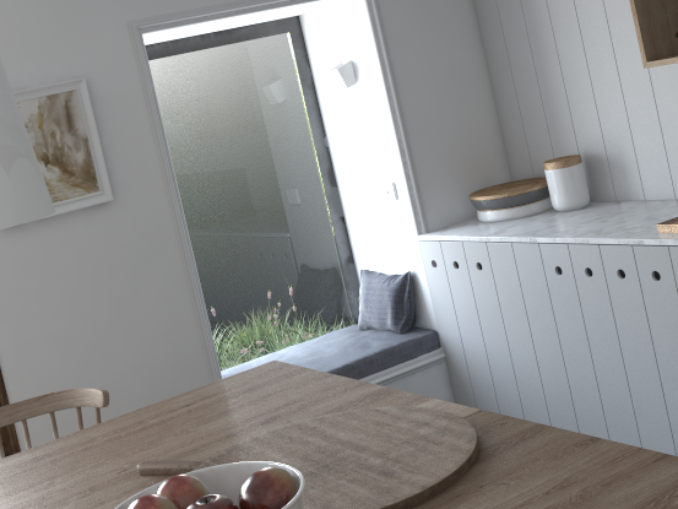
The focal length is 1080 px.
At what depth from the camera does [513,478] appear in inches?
76.0

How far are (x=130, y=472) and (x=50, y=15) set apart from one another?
2.09 meters

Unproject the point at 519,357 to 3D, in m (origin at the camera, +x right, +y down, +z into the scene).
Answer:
(0.71, 0.40, 4.38)

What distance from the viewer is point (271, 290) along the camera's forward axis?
5.05 metres

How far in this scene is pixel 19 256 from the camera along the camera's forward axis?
385cm

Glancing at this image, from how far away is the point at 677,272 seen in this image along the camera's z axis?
357 cm

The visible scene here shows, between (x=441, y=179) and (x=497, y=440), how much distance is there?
2.77m

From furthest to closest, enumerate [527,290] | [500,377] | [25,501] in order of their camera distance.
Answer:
1. [500,377]
2. [527,290]
3. [25,501]

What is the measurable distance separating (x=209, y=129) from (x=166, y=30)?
0.80m

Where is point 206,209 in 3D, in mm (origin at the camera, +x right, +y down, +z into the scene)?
(-599, -205, 4873)

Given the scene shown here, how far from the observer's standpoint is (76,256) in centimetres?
396

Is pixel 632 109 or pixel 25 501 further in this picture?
pixel 632 109

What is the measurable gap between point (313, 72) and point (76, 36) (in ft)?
4.79

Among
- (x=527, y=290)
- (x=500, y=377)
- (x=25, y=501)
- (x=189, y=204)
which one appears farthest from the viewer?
(x=189, y=204)

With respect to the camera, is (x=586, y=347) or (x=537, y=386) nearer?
(x=586, y=347)

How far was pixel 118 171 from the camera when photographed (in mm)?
4032

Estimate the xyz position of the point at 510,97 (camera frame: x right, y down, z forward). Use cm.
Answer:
(76, -70, 485)

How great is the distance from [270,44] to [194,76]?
42cm

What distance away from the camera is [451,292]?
15.2ft

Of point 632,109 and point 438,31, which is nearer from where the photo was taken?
point 632,109

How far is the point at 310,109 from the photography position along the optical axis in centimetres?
513

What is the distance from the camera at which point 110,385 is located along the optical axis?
4.04m

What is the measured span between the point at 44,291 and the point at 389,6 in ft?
6.27
